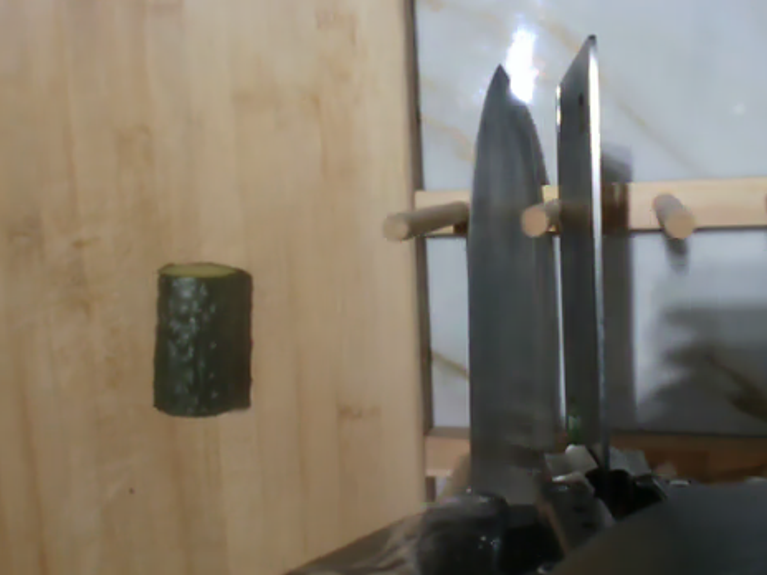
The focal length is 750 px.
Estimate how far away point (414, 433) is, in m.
0.338
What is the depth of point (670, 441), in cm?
33.0
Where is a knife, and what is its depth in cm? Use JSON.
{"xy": [513, 331], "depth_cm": 30.8}
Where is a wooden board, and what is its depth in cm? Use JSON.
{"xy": [167, 131], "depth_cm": 33.7}
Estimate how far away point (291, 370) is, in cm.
34.3
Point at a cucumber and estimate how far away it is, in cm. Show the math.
Position in the image: (200, 382)
Opposite edges: (201, 415), (204, 263)
Apparent span = √((204 − 201)² + (415 − 263)²) = 152 px
Real span ≈ 6.6 cm
Distance from the camera = focal length × real span / apparent span = 750 × 6.6 / 152 = 32.6 cm
